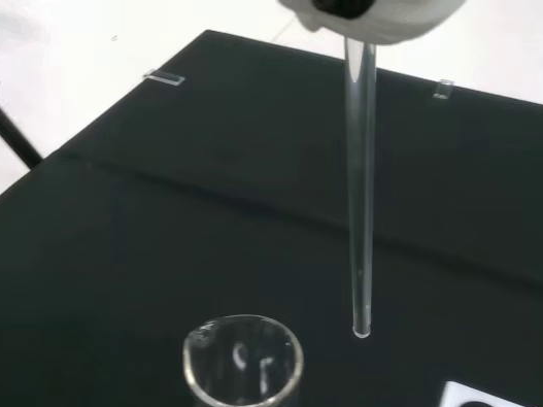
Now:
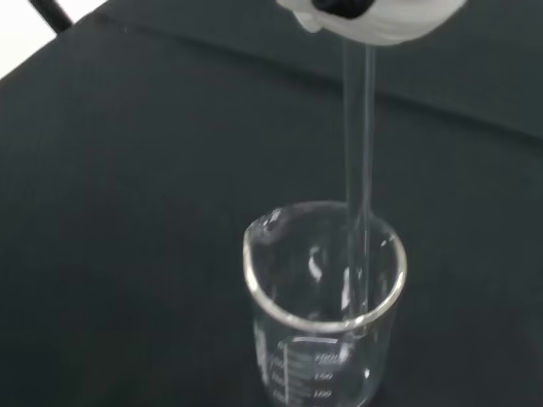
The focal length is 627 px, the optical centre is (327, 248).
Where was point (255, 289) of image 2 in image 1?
[192, 382]
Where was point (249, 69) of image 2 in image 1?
[192, 197]
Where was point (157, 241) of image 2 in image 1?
[115, 345]
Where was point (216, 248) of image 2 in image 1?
[164, 349]
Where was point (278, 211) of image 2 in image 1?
[211, 323]
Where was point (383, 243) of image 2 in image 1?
[287, 344]
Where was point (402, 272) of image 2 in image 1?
[300, 363]
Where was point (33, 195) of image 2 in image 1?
[12, 310]
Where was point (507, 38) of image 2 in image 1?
[401, 168]
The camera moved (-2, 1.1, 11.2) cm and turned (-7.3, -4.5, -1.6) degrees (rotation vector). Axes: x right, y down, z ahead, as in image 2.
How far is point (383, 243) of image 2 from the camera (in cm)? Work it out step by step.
Match in image 1: (287, 344)
Lens distortion: small
Without the rotation = (287, 344) rotated by (7.3, 4.5, 1.6) degrees = (335, 263)
Shift in x = 335 − 383 = -48 px
Pixels from centre = 335 − 327 = 8 px
Depth = (focal length × move right − pixels from centre × move ahead) ÷ shift = (627 × (-2) − 8 × 11.2) ÷ (-48) = (-1254 − 89.6) ÷ (-48) = -1343.6 ÷ (-48) = 28.0 cm
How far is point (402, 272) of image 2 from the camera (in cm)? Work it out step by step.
Match in image 1: (300, 363)
Lens distortion: small
Without the rotation = (300, 363) rotated by (7.3, 4.5, 1.6) degrees = (347, 282)
Shift in x = 347 − 402 = -55 px
Pixels from centre = 347 − 327 = 20 px
Depth = (focal length × move right − pixels from centre × move ahead) ÷ shift = (627 × (-2) − 20 × 11.2) ÷ (-55) = (-1254 − 224) ÷ (-55) = -1478 ÷ (-55) = 26.9 cm
